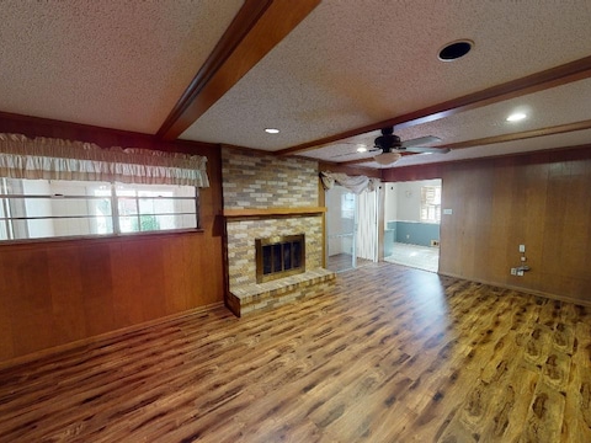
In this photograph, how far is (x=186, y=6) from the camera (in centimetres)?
108

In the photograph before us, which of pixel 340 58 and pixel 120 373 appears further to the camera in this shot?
pixel 120 373

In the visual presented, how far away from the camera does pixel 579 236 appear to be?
310 centimetres

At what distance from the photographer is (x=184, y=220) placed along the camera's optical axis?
3904 millimetres

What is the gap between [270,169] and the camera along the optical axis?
400 centimetres

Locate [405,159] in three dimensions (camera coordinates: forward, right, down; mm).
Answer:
(4279, 1954, -1083)

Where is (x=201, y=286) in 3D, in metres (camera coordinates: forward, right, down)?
(3.64, -1.20, 0.86)

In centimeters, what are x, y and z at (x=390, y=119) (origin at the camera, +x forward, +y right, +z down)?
(220, 87, -90)

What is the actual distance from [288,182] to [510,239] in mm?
3720

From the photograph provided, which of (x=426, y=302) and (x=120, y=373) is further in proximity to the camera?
(x=426, y=302)

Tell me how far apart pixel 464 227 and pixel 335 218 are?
9.32ft

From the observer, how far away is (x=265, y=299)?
356 centimetres

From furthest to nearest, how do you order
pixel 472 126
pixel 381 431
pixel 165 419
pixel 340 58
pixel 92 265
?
pixel 92 265, pixel 472 126, pixel 165 419, pixel 381 431, pixel 340 58

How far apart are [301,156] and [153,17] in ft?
10.6

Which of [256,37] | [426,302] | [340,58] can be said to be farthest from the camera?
[426,302]

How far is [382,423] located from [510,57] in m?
2.34

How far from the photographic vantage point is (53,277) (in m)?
2.82

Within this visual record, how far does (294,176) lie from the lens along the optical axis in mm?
4287

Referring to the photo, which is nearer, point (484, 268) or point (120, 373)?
point (120, 373)

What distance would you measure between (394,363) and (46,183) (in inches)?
186

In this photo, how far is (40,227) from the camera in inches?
164

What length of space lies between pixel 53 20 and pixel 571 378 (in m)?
3.96

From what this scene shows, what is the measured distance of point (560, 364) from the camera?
2.01 metres
